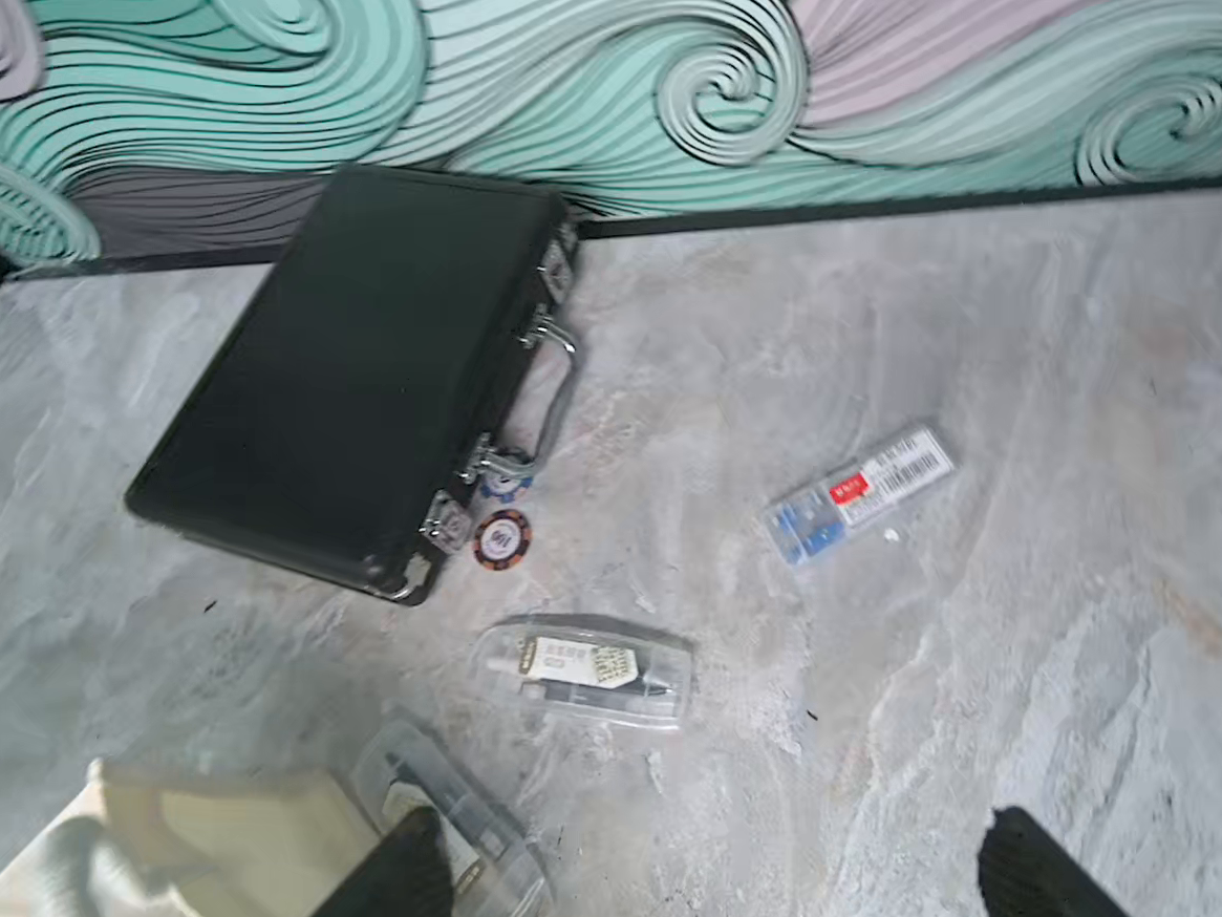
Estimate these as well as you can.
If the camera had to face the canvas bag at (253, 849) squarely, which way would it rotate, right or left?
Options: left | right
left
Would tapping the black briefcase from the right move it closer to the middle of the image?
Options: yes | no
no
